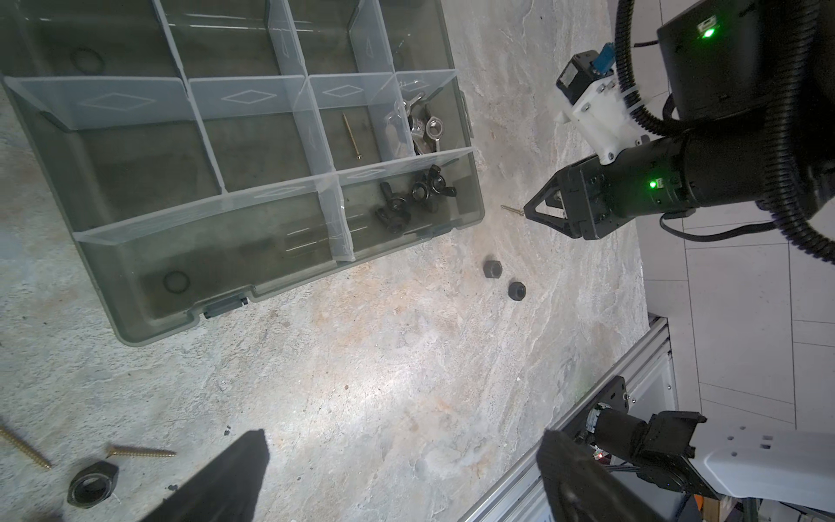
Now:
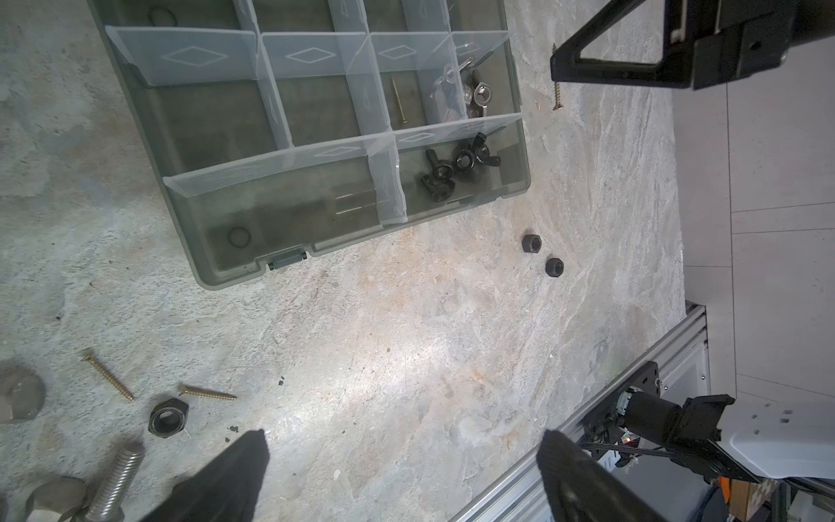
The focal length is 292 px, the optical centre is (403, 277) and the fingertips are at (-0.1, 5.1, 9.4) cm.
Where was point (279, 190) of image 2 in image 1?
[222, 230]
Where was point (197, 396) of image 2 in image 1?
[129, 457]
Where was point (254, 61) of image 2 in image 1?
[188, 104]
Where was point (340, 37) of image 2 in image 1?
[277, 80]
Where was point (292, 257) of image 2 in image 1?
[229, 304]
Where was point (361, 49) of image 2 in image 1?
[302, 90]
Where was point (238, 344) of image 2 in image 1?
[178, 395]
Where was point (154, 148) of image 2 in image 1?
[66, 197]
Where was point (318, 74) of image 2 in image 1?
[262, 112]
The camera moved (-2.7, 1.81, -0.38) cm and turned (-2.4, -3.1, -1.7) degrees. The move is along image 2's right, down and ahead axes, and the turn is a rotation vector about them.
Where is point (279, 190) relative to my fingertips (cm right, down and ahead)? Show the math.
Match in image 1: (222, 230)
Lens distortion: small
Corrected for the turn = (222, 230) rotated by (2.4, 3.1, 1.7) degrees = (243, 214)
Parallax in x = 243 - 279 = -36 px
Pixels from centre = 243 - 403 = -160 px
Depth = (focal length * move right - pixels from centre * move ahead) / parallax = (292 * (-2.7) - (-160) * (-0.38)) / (-36) = (-788.4 - 60.8) / (-36) = -849.2 / (-36) = 23.6 cm
Right of the camera: about -10.0 cm
Down from the camera: about -6.6 cm
Offset = (right, down, depth) - fingertips = (-10.0, -6.6, 23.6) - (-0.1, 5.1, 9.4) = (-9.9, -11.7, 14.2) cm
Between the fingers? no
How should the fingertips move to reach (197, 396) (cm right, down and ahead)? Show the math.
Match in image 1: (129, 457)
Lens distortion: small
Corrected for the turn = (129, 457) rotated by (2.4, 3.1, 1.7) degrees = (158, 425)
Parallax in x = 158 - 197 = -39 px
Pixels from centre = 158 - 403 = -245 px
Depth = (focal length * move right - pixels from centre * move ahead) / parallax = (292 * (-2.7) - (-245) * (-0.38)) / (-39) = (-788.4 - 93.1) / (-39) = -881.5 / (-39) = 22.6 cm
Right of the camera: about -15.9 cm
Down from the camera: about 8.6 cm
Offset = (right, down, depth) - fingertips = (-15.9, 8.6, 22.6) - (-0.1, 5.1, 9.4) = (-15.8, 3.5, 13.2) cm
Between the fingers? no
